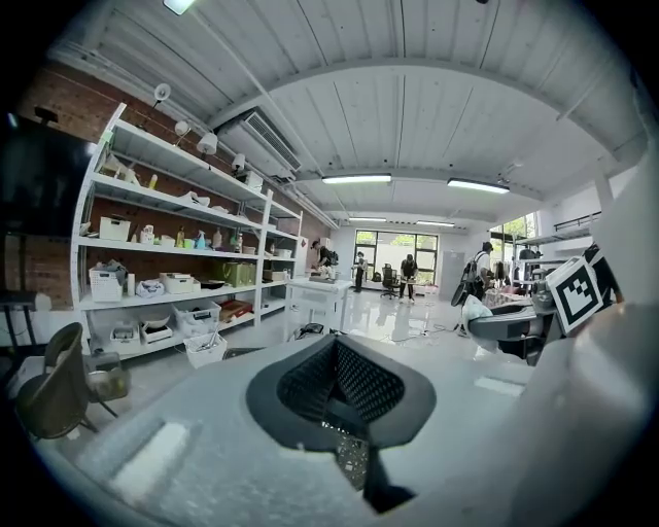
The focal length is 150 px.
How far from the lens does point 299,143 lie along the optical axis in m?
2.119

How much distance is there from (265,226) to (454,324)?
12.783 feet

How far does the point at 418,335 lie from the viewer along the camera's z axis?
219.5cm

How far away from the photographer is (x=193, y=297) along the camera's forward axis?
1171 millimetres

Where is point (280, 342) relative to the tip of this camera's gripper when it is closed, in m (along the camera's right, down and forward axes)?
(-0.635, 0.952, 1.621)

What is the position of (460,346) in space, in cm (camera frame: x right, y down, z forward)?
(188.0, 125.5, 171.1)

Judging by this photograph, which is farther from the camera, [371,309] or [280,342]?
[371,309]

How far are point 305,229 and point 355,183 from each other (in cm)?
196.8

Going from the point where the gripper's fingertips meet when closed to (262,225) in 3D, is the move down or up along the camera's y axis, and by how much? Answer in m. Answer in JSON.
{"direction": "up", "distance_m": 0.530}

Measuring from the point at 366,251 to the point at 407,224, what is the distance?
1785 mm

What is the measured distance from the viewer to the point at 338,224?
238.07 inches

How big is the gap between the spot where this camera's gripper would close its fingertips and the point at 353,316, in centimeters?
308.8

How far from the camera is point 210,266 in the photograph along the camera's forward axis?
183.4 cm

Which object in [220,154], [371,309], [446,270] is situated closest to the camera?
[220,154]

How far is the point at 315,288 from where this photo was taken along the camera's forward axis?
1.559 m

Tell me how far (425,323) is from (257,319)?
9.882 ft

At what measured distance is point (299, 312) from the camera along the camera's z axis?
2895 mm

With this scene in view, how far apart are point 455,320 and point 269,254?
398.6 centimetres

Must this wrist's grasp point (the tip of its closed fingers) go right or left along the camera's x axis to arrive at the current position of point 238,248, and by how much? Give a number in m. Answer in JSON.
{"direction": "left", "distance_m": 1.157}

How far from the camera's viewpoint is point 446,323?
8.629ft

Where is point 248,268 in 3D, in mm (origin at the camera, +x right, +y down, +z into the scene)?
(-1081, 99, 1885)

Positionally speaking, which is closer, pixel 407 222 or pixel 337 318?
pixel 337 318

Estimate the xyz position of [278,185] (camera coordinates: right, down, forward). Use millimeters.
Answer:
(-1098, -1548, 2944)

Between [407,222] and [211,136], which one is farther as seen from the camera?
[407,222]

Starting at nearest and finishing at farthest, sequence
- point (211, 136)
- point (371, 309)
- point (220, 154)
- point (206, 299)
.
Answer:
point (211, 136)
point (206, 299)
point (220, 154)
point (371, 309)

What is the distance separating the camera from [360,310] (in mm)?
3406

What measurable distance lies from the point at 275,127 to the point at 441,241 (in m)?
5.944
